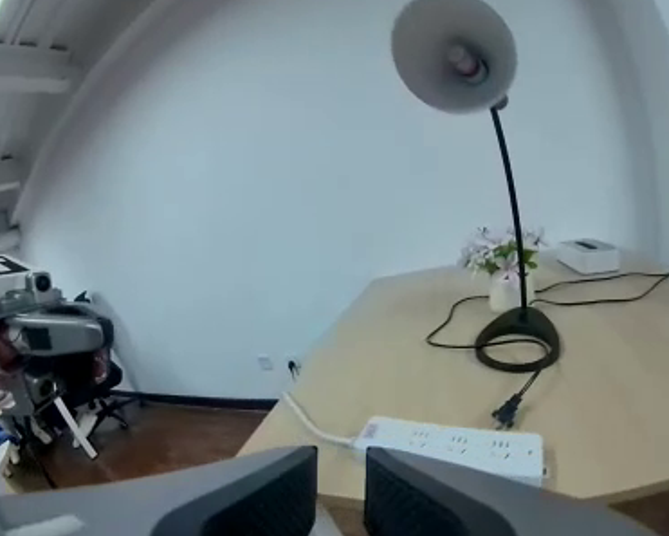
- distance camera pixel (300, 134)
Use m. Leave out the unit.
= 1.130
- Estimate the distance between the camera and pixel (381, 392). Use m. Leave out the unit.
= 0.393
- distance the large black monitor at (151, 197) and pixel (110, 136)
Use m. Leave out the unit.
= not in view
- Any strip in view? Reply YES or NO.
= YES
